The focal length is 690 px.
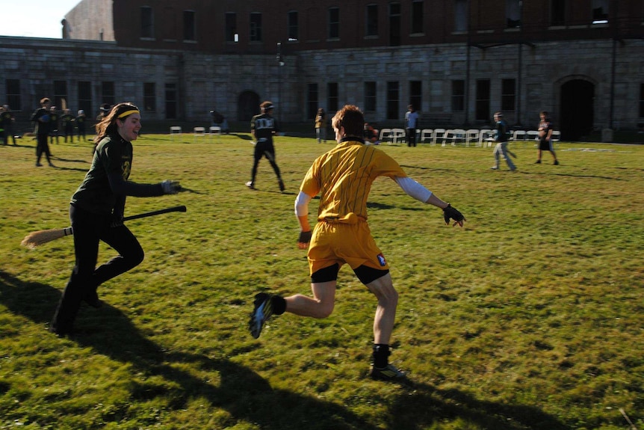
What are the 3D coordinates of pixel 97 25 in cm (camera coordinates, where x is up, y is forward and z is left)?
(1574, 5750, 1870)

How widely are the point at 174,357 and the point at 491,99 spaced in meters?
39.9

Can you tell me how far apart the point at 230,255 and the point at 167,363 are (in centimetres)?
367

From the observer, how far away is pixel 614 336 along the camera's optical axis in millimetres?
6250

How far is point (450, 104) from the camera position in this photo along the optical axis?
146 feet

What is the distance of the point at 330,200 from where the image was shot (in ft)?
17.2

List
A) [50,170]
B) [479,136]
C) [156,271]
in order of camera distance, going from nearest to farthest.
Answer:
[156,271] < [50,170] < [479,136]

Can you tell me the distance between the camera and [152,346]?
5.96m

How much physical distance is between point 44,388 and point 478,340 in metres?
3.61

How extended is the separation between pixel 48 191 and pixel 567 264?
1088 cm

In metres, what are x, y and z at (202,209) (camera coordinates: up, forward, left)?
(0.10, 12.73, 2.20)

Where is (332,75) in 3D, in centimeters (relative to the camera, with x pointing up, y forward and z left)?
(975, 4847, -76)

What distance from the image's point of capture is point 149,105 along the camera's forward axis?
1921 inches

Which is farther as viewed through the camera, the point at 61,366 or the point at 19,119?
the point at 19,119

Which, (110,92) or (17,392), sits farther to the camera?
(110,92)

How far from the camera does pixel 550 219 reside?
1205 cm

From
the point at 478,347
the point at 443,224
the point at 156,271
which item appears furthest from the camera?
the point at 443,224

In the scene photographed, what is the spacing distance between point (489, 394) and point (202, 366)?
2.25 m

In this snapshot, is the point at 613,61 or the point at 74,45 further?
the point at 74,45

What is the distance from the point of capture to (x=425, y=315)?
22.3ft

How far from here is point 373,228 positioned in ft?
36.8

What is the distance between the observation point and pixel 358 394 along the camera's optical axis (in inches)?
201

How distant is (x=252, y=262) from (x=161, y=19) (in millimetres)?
47628
